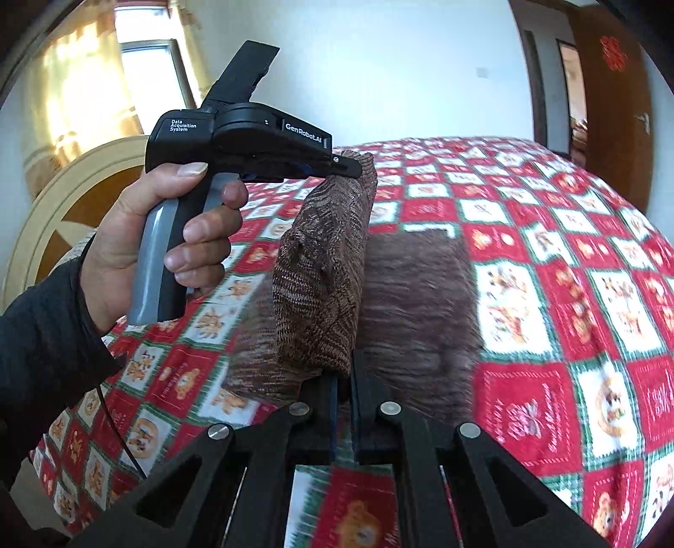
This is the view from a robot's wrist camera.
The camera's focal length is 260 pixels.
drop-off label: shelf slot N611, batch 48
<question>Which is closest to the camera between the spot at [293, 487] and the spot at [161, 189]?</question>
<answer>The closer one is the spot at [161, 189].</answer>
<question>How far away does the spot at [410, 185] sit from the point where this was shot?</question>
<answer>Maybe 20.1 inches.</answer>
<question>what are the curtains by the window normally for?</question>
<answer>They're for blocking light and giving privacy.</answer>
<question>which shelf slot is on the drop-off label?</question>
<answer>The label says shelf slot N611.</answer>
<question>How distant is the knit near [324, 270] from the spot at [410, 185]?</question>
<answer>Around 18.3 inches.</answer>
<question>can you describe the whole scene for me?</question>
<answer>A bedroom with a bed covered in a red, white and green patchwork-print cover with teddy bears. A hand on the left holds a black and grey gripper device that's pinching a brown knitted fabric item, with another gripper's jaws at the bottom of the view. There's a window with yellowish curtains at the left and an open brown door at the right.</answer>
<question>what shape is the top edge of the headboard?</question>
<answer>Curved, like an arch</answer>
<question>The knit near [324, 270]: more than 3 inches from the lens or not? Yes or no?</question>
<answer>yes</answer>
